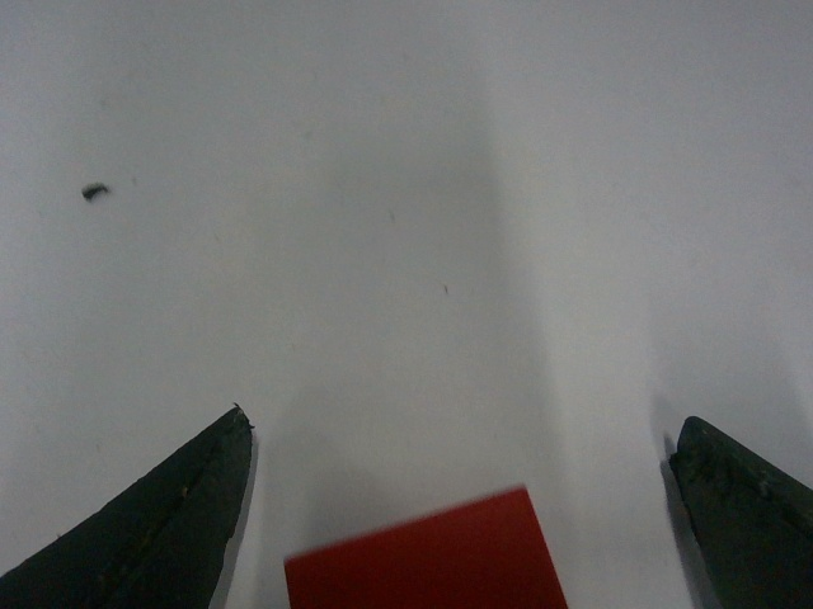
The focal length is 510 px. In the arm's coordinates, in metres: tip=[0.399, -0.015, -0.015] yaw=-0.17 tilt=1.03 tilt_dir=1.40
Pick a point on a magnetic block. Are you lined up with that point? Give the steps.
Magnetic block: pixel (426, 560)
Where the gripper would land if lowered vertically: (460, 439)
Gap right in the picture ≈ -0.007 m
Gap up in the picture ≈ -0.025 m
Picture right, in the arm's axes = (cos(yaw), sin(yaw)) = (cos(-0.17), sin(-0.17)) = (0.986, -0.169)
Picture up, in the arm's axes = (-sin(yaw), cos(yaw)) = (0.169, 0.986)
Move = gap right × picture right + gap up × picture up = -0.007 × (0.986, -0.169) + (-0.025) × (0.169, 0.986) = (-0.011, -0.023) m
New position = tip + move = (0.399, -0.015) + (-0.011, -0.023) = (0.388, -0.038) m
Length of the move = √((-0.011)² + (-0.023)²) = 0.025 m
Lined up (within 0.02 m)? 0.025 ≥ 0.02, so no
